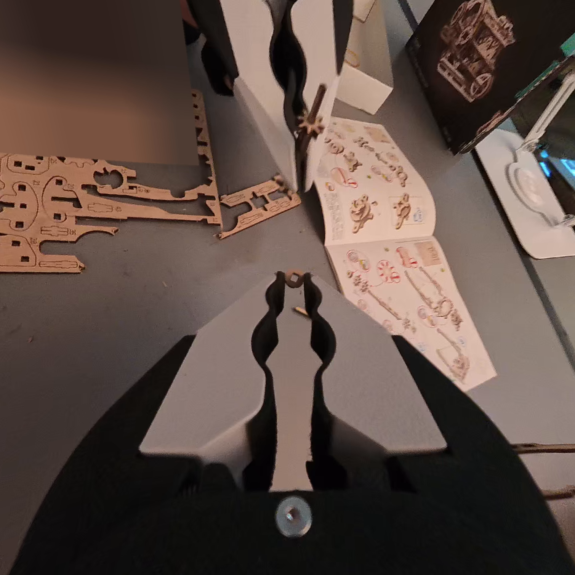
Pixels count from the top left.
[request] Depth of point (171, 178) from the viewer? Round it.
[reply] 9 inches
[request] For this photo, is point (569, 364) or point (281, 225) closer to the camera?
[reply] point (281, 225)
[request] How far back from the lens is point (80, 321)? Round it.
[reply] 7 inches
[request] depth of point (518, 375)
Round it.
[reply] 12 inches
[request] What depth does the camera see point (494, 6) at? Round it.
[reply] 14 inches
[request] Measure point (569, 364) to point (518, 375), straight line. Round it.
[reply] 4 inches
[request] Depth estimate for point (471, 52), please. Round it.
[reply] 15 inches
